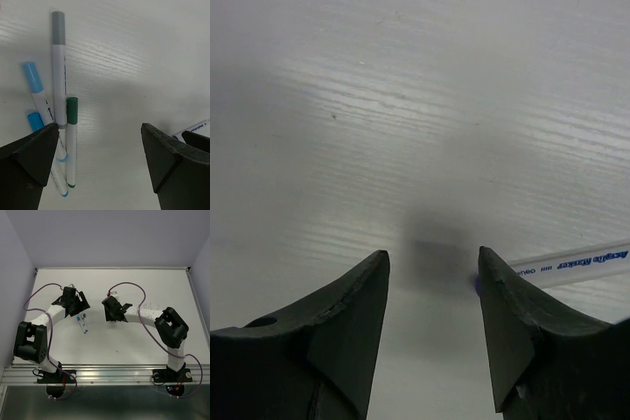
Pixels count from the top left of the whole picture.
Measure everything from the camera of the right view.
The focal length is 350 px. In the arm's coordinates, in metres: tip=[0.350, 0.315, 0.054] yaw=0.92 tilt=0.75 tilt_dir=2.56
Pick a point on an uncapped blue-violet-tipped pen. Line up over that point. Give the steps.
Uncapped blue-violet-tipped pen: at (601, 257)
Spot straight below the gripper: (437, 245)
Offset right in the image ≈ 0.080 m
Offset up in the image ≈ -0.007 m
Image right, in the arm's axes = (cos(yaw), sin(yaw)) = (cos(0.92), sin(0.92)) = (0.606, 0.796)
Image up, in the arm's axes = (-sin(yaw), cos(yaw)) = (-0.796, 0.606)
Move = offset right * image right + offset up * image up = 0.080 * (0.606, 0.796) + (-0.007) * (-0.796, 0.606) = (0.054, 0.059) m
Target = tip + move = (0.350, 0.315) + (0.054, 0.059) = (0.404, 0.374) m
Length of the move = sqrt(0.054^2 + 0.059^2) = 0.080 m
Lined up before the move (within 0.02 m)? 0.080 >= 0.02, so no
